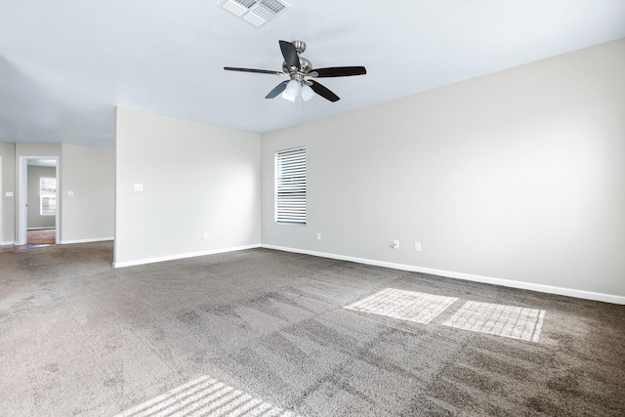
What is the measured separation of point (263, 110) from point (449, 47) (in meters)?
2.97

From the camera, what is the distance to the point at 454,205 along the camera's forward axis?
3.83 meters

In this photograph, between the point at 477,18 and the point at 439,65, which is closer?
the point at 477,18

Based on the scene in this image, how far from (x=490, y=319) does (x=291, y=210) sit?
13.8ft

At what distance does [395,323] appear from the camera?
2.41 metres

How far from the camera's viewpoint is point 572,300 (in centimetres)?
295

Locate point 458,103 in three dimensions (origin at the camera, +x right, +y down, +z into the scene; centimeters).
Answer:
(196, -142, 379)

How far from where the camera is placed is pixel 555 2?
91.4 inches

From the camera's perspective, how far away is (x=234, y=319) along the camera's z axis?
2.49 m

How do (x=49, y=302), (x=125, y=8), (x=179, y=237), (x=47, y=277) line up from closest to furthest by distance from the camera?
1. (x=125, y=8)
2. (x=49, y=302)
3. (x=47, y=277)
4. (x=179, y=237)

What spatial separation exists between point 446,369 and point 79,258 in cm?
626

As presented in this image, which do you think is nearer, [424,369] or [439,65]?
[424,369]

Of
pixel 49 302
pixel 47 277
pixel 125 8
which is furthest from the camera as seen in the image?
pixel 47 277

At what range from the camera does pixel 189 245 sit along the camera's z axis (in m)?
5.43

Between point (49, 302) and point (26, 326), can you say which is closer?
point (26, 326)

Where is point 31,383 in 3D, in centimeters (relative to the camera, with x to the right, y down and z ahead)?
(-158, 99, 159)

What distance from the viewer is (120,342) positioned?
2070 millimetres

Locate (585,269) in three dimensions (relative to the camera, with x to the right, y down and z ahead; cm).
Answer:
(289, 64, 299)

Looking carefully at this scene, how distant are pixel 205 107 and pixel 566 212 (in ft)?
16.8

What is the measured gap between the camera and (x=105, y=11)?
7.71 ft

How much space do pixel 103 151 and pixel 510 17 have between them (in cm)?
928

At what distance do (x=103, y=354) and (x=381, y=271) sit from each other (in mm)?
3399

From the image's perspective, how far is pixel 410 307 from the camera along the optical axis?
2801 mm
